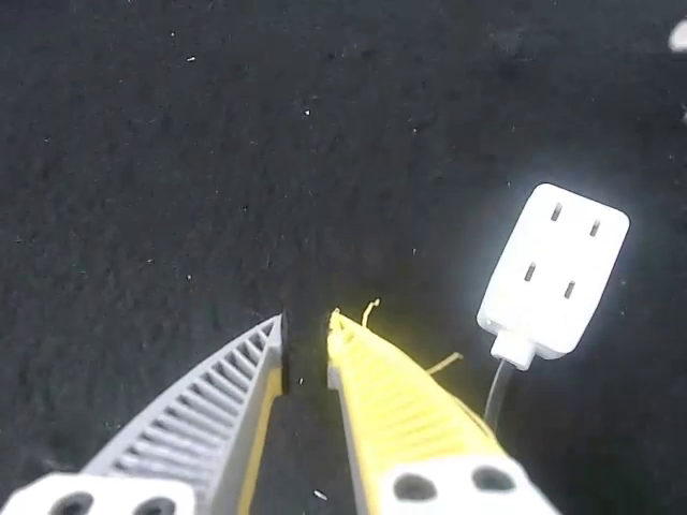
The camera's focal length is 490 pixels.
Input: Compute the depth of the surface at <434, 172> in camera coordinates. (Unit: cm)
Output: 19.3 centimeters or so.
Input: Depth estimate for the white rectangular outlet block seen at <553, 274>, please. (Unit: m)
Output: The depth is 0.149 meters.
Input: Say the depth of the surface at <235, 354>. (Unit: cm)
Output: I'd estimate 11.2 centimeters.
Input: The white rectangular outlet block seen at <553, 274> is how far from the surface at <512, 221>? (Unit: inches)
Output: About 1.4 inches apart.
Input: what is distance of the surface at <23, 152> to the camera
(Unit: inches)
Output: About 8.6 inches from the camera.
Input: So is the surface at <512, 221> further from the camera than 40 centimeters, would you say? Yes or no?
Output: no
